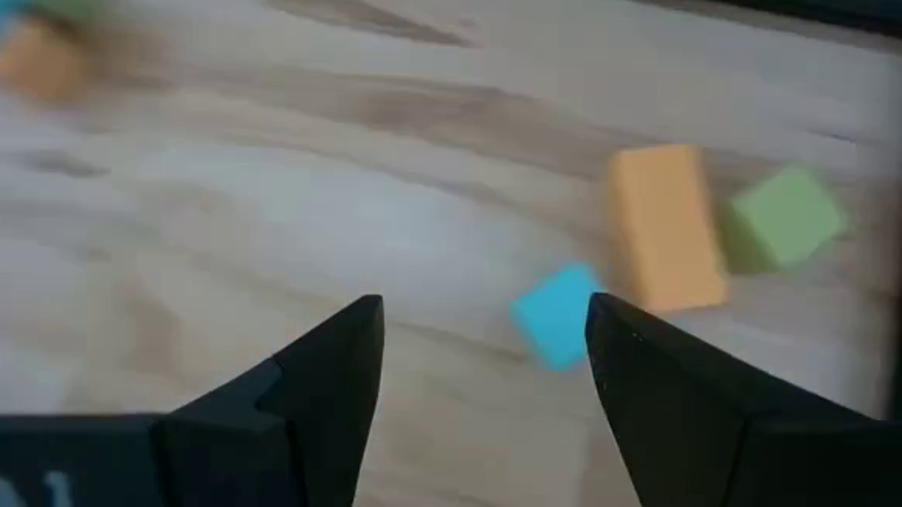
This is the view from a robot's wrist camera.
**Question:** How far back from the lens is the orange brick at (664, 228)? Round it.
**Answer:** about 18 centimeters

**Question:** lateral delta fingertips to the orange brick at (664, 228)
Round it.
**Answer:** 7 centimeters right

**Question:** How far should I advance the hand so its fingertips are level with the cyan cube at (561, 317)? Round it.
**Answer:** about 6 centimeters

**Question:** Right or left: which way to slide the gripper toward the cyan cube at (561, 317)?
**Answer:** right

